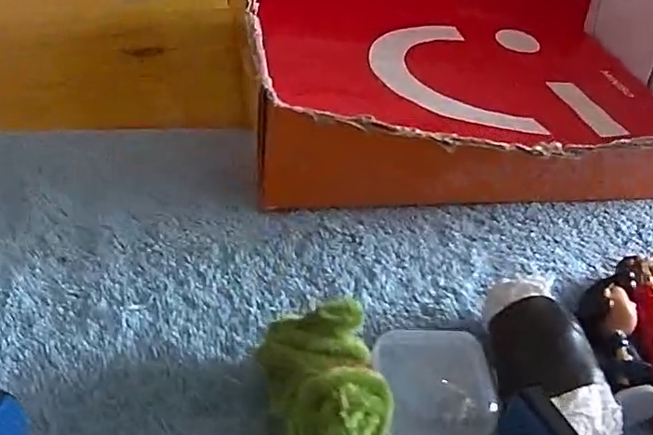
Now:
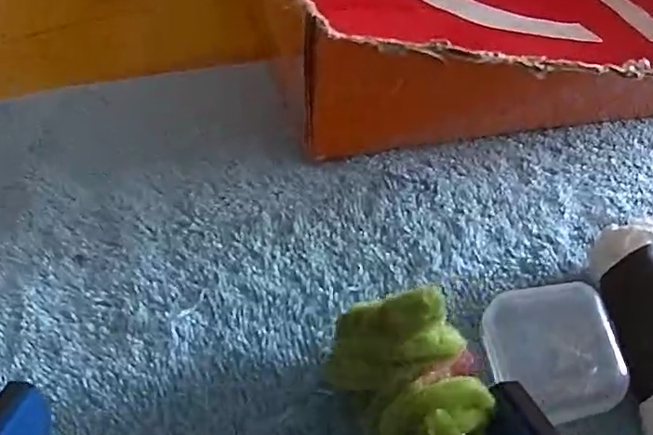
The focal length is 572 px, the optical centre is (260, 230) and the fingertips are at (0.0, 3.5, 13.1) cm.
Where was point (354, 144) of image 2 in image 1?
[299, 200]
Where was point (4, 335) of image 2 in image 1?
out of view
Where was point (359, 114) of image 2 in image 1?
[302, 175]
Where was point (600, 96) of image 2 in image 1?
[523, 176]
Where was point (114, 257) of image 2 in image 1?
[90, 262]
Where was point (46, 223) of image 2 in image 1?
[41, 230]
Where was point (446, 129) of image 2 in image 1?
[380, 196]
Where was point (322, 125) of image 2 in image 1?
[271, 181]
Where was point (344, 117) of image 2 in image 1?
[289, 176]
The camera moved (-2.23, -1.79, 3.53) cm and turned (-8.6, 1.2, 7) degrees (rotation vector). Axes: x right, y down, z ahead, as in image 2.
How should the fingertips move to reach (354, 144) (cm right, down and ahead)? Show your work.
Match in image 1: (299, 200)
Lens distortion: small
Corrected for the turn = (299, 200) rotated by (8.6, -1.2, -7) degrees = (278, 109)
Disparity in x = 278 - 354 = -76 px
Pixels from centre = 278 - 260 = 18 px
Depth = (focal length * move right - pixels from centre * move ahead) / disparity = (572 * (-2.23) - 18 * 3.53) / (-76) = (-1275.56 - 63.54) / (-76) = -1339.1 / (-76) = 17.6 cm
Right of the camera = (x - centre x) * depth / focal length = (354 - 260) * 17.6 / 572 = 2.9 cm
Down from the camera = (y - centre y) * depth / focal length = (144 - 230) * 17.6 / 572 = -2.6 cm
Offset = (right, down, depth) - fingertips = (2.9, -2.6, 17.6) - (0.0, 3.5, 13.1) = (2.9, -6.1, 4.5) cm
Between the fingers? no
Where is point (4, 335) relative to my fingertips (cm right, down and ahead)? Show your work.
Match in image 1: out of view, so can't triangulate
Estimated depth ~ 14.1 cm
Right of the camera ~ -6.9 cm
Down from the camera ~ 2.8 cm
Offset = (right, down, depth) - fingertips = (-6.9, 2.8, 14.1) - (0.0, 3.5, 13.1) = (-6.9, -0.7, 1.0) cm
Between the fingers? no
